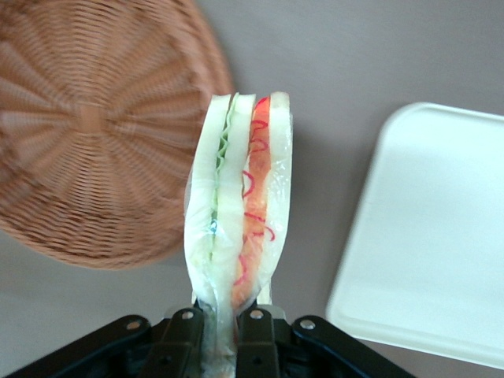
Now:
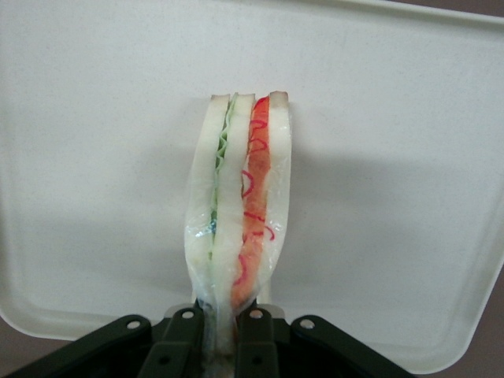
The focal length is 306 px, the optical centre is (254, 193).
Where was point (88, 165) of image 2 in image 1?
[425, 229]
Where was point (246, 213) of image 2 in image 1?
moved
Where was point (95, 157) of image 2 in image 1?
[432, 225]
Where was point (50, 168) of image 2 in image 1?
[397, 228]
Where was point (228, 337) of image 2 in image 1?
moved
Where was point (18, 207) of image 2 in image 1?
[364, 251]
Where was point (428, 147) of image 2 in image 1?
out of view
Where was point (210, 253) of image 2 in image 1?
moved
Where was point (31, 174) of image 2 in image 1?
[382, 231]
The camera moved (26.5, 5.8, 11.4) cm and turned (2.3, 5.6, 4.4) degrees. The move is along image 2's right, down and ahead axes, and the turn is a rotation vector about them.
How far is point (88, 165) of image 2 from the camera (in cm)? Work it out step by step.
Match in image 1: (425, 229)
Lens distortion: small
Corrected for the turn = (425, 229) rotated by (-2.3, -5.6, -4.4) degrees = (391, 228)
Disparity in x = 391 - 88 = 303 px
Pixels from centre = 391 - 254 = 137 px
Depth = (focal length * move right - pixels from centre * move ahead) / disparity = (306 * 26.5 - 137 * 11.4) / 303 = (8109 - 1561.8) / 303 = 6547.2 / 303 = 21.6 cm
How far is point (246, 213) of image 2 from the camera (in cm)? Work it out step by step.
Match in image 1: it moved, so can't triangulate
Estimated depth ~ 13.1 cm
